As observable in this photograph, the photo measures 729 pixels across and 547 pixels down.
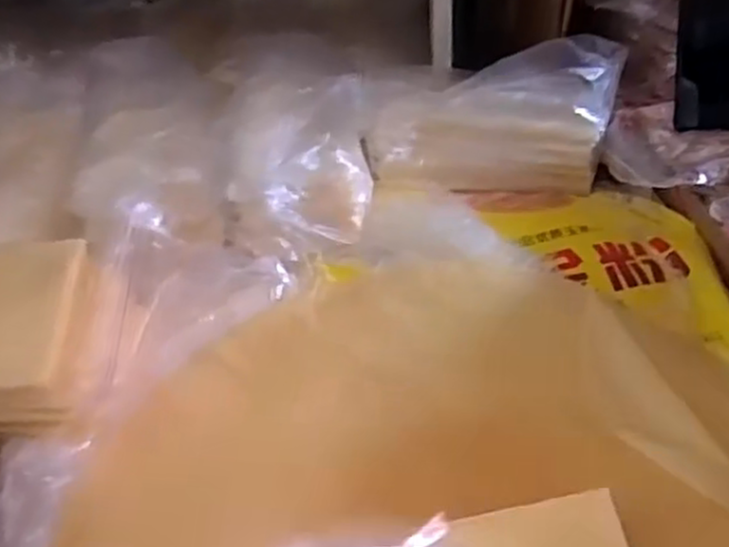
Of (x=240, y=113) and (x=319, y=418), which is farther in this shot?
(x=240, y=113)

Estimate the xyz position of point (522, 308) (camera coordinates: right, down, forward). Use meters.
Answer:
(0.152, 0.033, 0.706)

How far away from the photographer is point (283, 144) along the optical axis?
73.9 centimetres

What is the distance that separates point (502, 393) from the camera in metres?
0.650

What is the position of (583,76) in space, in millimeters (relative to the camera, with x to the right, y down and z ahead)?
(239, -215, 798)

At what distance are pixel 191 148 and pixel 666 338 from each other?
1.587ft

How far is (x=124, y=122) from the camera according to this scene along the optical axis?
29.38 inches

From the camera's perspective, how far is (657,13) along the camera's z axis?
830mm

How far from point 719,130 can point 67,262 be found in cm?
68.2

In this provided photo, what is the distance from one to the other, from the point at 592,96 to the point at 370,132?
0.821ft

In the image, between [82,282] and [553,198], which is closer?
[82,282]

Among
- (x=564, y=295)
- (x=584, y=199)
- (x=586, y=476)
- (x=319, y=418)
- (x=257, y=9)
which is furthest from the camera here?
(x=257, y=9)

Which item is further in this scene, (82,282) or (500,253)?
(500,253)

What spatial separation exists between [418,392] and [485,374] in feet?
0.206

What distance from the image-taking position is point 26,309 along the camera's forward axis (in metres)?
0.637

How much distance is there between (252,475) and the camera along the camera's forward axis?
24.05 inches

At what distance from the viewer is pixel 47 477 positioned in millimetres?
582

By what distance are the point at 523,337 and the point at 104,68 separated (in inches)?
21.62

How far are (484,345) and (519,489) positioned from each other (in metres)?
0.140

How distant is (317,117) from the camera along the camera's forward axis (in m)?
0.756

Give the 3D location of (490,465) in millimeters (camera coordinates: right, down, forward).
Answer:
(104, 159, 614)

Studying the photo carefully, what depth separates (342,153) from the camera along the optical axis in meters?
0.729

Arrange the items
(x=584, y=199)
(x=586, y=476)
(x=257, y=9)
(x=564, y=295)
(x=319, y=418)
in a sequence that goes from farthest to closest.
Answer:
(x=257, y=9)
(x=584, y=199)
(x=564, y=295)
(x=319, y=418)
(x=586, y=476)
